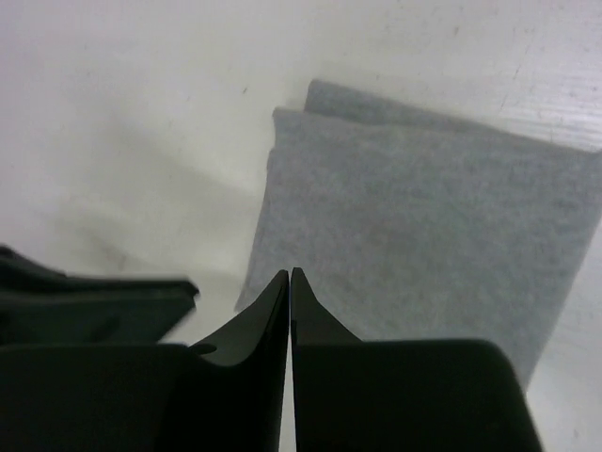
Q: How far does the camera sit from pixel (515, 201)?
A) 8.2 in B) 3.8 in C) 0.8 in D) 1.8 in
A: A)
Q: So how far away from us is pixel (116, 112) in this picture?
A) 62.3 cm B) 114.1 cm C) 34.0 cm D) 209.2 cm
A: C)
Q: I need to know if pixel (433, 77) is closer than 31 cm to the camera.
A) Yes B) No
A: A)
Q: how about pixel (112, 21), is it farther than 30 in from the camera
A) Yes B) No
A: B)
